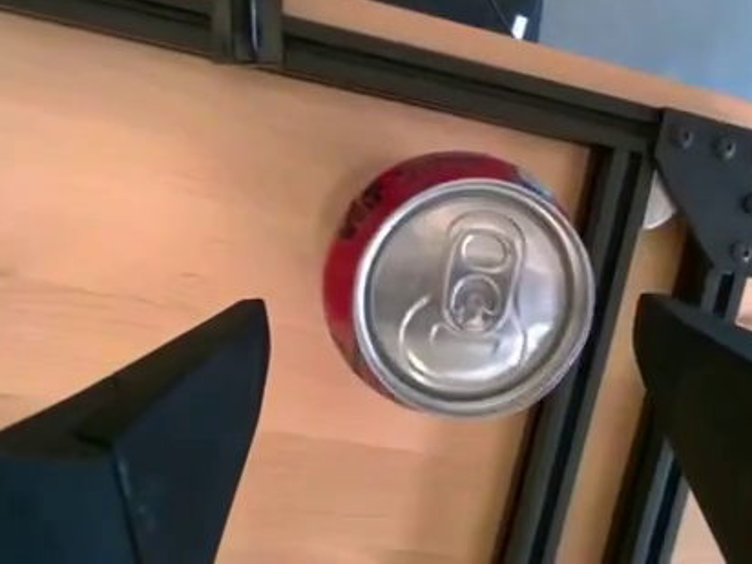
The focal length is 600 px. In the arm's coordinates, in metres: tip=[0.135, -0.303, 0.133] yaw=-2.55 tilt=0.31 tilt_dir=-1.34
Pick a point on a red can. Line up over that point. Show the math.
Red can: at (470, 287)
Spot straight below the gripper: (433, 315)
Offset right in the picture ≈ 0.008 m
Offset up in the picture ≈ 0.007 m
Picture right, in the arm's axes = (cos(yaw), sin(yaw)) = (cos(-2.55), sin(-2.55)) = (-0.830, -0.558)
Picture up, in the arm's axes = (-sin(yaw), cos(yaw)) = (0.558, -0.830)
Move = offset right * picture right + offset up * picture up = 0.008 * (-0.830, -0.558) + 0.007 * (0.558, -0.830) = (-0.003, -0.010) m
New position = tip + move = (0.135, -0.303) + (-0.003, -0.010) = (0.132, -0.313) m
Distance to move = sqrt((-0.003)^2 + (-0.010)^2) = 0.010 m
Lined up before moving (within 0.02 m)? 0.010 < 0.02, so yes
